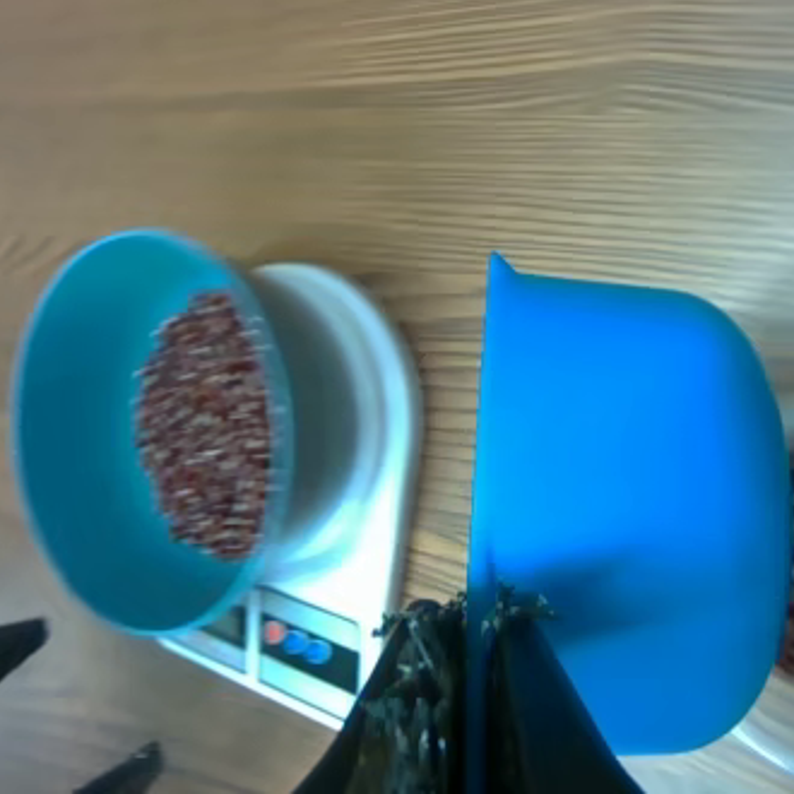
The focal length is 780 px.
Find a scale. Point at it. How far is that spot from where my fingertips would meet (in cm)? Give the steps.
Where the fingertips would meet: at (487, 644), depth: about 9.5 cm
Scale: at (289, 646), depth: about 39.2 cm
Forward = object depth - fingertip depth = 39.2 - 9.5 = 29.7 cm
Right of the fingertips: about -10.0 cm
Down from the fingertips: about 11.0 cm
Straight-line distance = sqrt(forward^2 + right^2 + down^2) = sqrt(29.7^2 + (-10.0)^2 + 11.0^2) = 33.2 cm
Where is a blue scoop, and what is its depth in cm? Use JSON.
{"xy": [631, 458], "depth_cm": 9.6}
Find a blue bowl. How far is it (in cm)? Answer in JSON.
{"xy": [162, 588], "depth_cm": 35.3}
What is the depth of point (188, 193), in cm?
45.2
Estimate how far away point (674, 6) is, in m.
0.325
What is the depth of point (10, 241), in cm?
53.0
